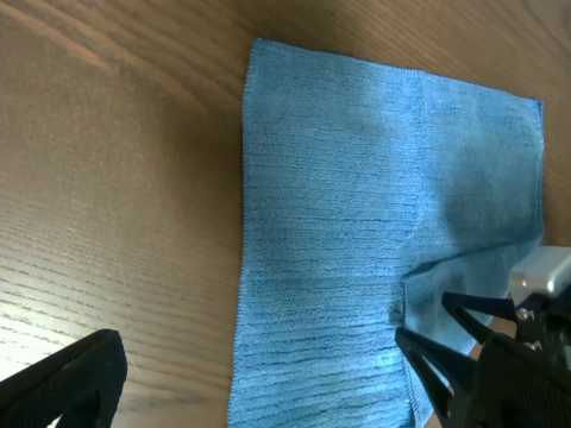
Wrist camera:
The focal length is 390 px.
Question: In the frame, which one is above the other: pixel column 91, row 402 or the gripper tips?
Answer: the gripper tips

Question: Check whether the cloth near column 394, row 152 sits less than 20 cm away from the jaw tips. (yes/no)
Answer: no

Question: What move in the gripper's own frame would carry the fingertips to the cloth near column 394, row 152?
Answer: right 7.9 cm, then down 2.1 cm, then forward 23.4 cm

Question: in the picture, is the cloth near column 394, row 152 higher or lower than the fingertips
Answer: higher

